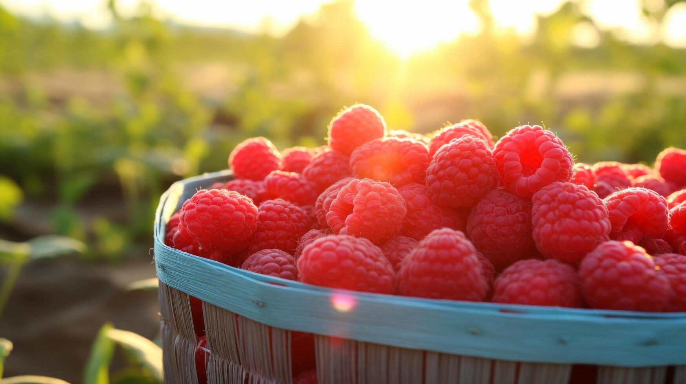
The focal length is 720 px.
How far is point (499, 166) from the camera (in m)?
0.182
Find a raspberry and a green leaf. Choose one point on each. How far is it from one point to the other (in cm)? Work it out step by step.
Raspberry: at (346, 265), depth ≈ 15.8 cm
Green leaf: at (54, 246), depth ≈ 29.4 cm
Gap in the image plane ≈ 11.9 cm
Depth gap = 29.4 − 15.8 = 13.6 cm
Straight-line distance = √(gap in the image plane² + depth gap²) = √(11.9² + 13.6²) = 18.1 cm
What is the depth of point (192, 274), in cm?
16.9
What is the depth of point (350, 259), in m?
0.159
